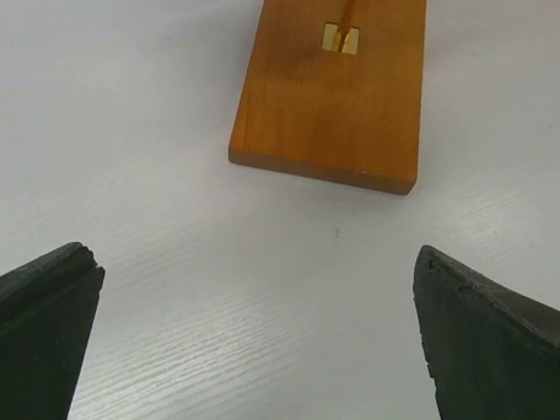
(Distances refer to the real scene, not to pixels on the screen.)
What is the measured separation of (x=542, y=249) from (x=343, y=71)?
0.176m

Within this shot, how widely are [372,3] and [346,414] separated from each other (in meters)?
0.288

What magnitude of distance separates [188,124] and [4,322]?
0.274 m

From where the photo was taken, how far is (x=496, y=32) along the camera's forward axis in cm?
42.2

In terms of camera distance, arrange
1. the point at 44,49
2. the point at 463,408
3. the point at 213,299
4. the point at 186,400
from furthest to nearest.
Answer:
the point at 44,49 → the point at 213,299 → the point at 186,400 → the point at 463,408

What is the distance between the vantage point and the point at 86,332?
141 millimetres

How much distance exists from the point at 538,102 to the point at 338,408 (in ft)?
0.878

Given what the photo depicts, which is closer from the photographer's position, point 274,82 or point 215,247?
point 215,247

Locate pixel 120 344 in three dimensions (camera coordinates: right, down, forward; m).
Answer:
(-0.089, 0.075, 0.299)

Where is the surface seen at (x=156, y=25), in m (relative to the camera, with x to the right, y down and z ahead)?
(-0.093, -0.139, 0.393)

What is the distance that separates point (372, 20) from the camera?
0.388m

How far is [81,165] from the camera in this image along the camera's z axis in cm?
34.1

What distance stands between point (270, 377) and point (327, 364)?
0.033 meters

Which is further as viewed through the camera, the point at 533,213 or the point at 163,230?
the point at 533,213

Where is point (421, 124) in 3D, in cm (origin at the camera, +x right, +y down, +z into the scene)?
(10.1, -6.1, 37.8)

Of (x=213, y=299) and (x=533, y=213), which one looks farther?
(x=533, y=213)

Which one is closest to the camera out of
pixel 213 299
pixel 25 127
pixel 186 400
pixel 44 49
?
pixel 186 400

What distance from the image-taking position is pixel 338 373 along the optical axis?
0.997ft

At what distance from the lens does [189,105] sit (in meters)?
0.367

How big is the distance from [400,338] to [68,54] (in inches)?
11.68

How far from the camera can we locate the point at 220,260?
0.324 meters

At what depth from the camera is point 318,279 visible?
32.5 cm

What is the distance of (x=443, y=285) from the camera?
12.2 cm
